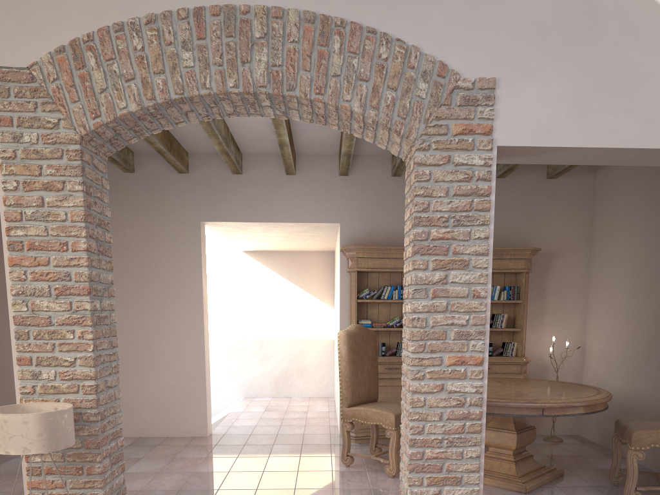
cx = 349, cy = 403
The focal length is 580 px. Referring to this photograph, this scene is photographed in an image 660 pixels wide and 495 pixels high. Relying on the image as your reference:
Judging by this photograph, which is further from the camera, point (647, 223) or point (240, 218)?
point (240, 218)

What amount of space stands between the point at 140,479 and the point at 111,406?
4.45ft

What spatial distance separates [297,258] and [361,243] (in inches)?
119

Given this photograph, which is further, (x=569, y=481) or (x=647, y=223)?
(x=647, y=223)

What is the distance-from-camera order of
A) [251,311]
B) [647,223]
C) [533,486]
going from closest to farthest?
[533,486] < [647,223] < [251,311]

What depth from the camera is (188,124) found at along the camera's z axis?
4.95 metres

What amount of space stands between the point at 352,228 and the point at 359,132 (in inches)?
104

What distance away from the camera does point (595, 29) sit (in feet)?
10.2

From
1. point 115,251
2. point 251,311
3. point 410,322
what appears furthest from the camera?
point 251,311

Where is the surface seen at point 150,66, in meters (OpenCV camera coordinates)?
(-1.03, -1.75, 3.03)

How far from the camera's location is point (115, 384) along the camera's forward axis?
3.58 meters

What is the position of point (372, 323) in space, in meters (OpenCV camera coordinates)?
(0.23, -0.83, 6.06)

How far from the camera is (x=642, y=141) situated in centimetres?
321

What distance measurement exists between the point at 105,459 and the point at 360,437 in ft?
9.96

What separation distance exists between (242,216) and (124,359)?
1.94 m

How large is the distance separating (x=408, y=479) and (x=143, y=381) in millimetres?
3791

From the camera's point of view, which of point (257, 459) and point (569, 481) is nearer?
point (569, 481)

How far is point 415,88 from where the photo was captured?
10.2 feet

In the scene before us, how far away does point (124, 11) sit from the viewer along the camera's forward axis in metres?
2.99

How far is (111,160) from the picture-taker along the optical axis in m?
5.36

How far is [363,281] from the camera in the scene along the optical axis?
6.07 metres

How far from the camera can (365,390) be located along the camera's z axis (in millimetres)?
5130

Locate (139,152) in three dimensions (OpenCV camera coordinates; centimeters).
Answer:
(-209, -250, 582)
